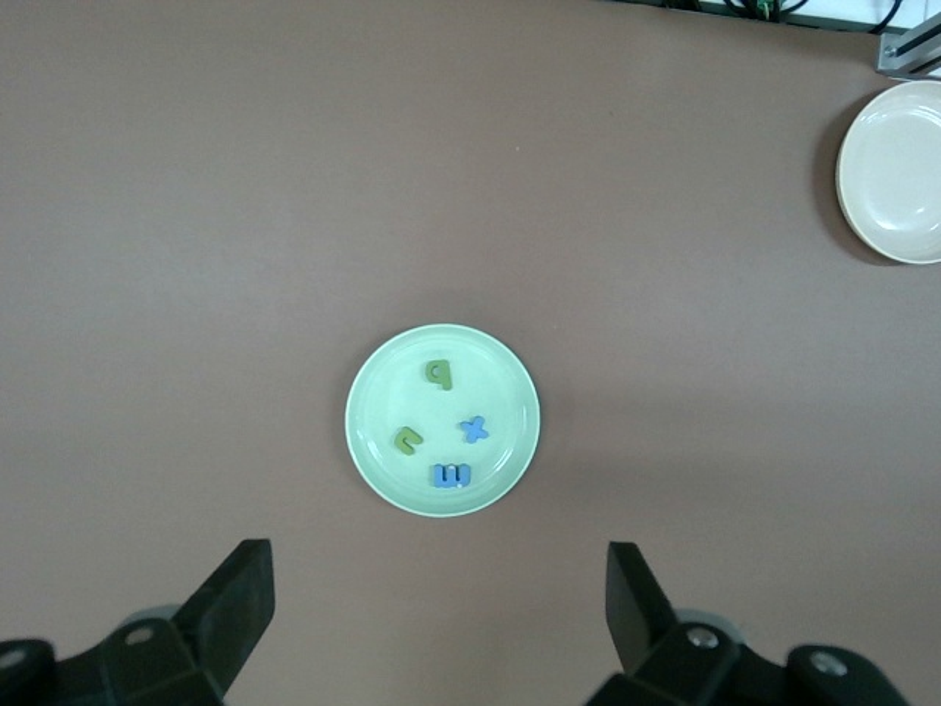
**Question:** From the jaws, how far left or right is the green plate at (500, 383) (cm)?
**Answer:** It's 3.7 cm right.

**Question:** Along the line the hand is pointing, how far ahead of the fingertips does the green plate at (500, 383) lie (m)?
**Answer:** 0.447 m or so.

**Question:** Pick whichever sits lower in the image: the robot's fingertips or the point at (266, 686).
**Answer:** The point at (266, 686) is lower in the image.

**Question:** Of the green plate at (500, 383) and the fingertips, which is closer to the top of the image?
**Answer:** The green plate at (500, 383) is closer to the top edge than the fingertips.

